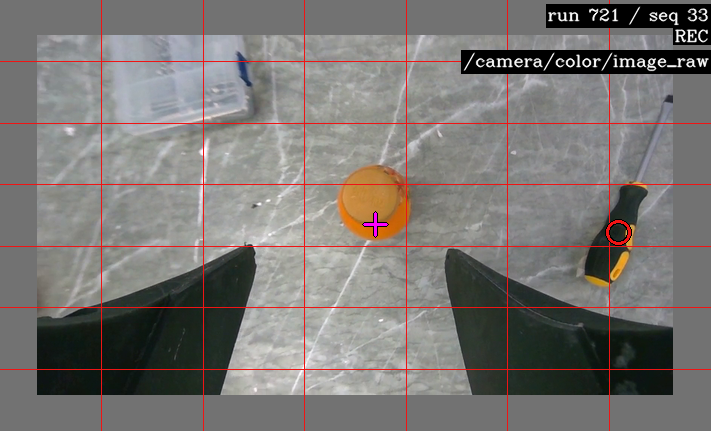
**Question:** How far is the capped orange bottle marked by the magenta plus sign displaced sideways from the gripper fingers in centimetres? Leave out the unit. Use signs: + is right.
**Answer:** 1.6

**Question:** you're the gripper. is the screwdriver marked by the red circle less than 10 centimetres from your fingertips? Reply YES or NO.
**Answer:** NO

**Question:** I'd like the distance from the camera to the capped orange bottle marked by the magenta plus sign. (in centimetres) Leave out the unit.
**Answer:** 22.7

